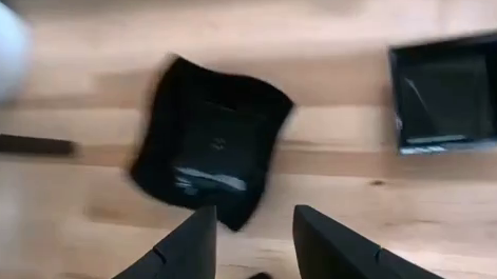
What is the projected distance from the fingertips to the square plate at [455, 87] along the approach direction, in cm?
Approximately 10.0 centimetres

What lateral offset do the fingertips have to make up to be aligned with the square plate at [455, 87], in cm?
Right 12.2 centimetres

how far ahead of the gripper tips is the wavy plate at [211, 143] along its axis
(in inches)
Approximately 5.1 inches

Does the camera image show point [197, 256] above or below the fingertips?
Below

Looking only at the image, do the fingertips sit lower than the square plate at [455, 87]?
Yes

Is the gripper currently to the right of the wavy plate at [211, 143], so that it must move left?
Yes

